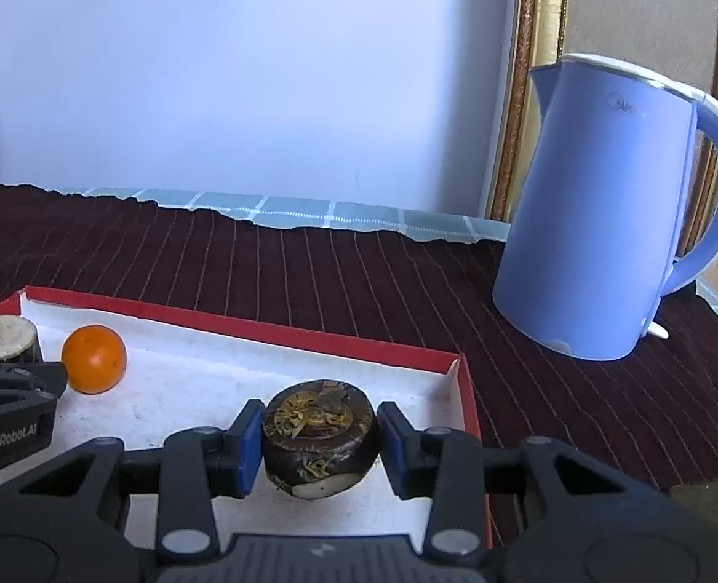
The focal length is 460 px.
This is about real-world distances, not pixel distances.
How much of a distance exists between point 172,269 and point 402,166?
1.673 ft

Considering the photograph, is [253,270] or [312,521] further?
[253,270]

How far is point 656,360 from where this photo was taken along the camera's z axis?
34.7cm

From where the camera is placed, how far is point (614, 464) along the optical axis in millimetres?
241

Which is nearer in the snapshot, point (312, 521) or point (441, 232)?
point (312, 521)

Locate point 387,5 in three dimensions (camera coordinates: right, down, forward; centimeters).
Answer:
(5.6, -47.7, 66.0)

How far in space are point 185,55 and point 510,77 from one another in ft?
1.900

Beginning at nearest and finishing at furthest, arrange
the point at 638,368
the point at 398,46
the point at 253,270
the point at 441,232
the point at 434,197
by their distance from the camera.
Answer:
the point at 638,368
the point at 253,270
the point at 441,232
the point at 398,46
the point at 434,197

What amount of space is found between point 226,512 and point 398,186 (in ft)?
2.286

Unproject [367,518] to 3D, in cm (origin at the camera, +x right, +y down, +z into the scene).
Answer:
(0.6, 10.9, 20.1)

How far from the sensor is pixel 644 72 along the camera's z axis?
0.260 metres

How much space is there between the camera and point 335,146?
0.791 metres

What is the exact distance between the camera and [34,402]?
117mm

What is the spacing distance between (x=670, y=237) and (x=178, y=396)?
15.30 inches

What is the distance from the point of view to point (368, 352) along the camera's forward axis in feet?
0.901

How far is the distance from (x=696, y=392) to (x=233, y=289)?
414mm

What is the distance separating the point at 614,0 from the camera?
50.8cm

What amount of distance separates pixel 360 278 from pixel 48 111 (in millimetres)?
904

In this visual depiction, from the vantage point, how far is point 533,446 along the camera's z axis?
0.085m

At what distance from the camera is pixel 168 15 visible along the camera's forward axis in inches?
27.64

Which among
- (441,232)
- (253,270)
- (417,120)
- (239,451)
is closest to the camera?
(239,451)

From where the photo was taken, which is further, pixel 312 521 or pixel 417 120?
pixel 417 120

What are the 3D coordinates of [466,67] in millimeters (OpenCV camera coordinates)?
(184, -373, 690)
